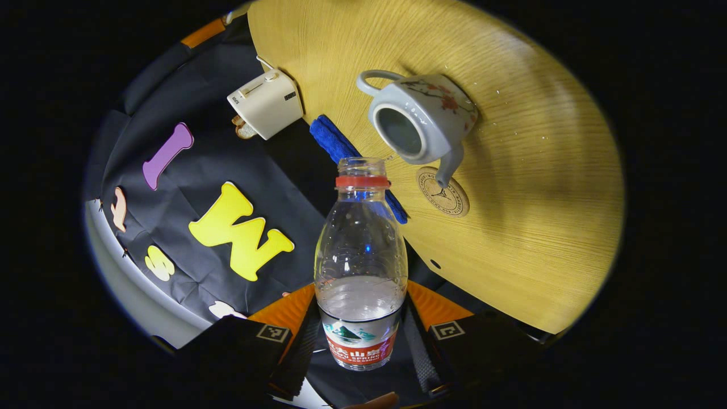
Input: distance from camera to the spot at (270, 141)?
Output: 53.5 cm
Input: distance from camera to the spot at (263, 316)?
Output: 7.9 cm
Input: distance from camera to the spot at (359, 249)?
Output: 9.6 cm
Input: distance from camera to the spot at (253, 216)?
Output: 58.8 cm
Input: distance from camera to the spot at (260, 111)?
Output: 31.9 cm
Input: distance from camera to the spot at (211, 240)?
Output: 54.2 cm
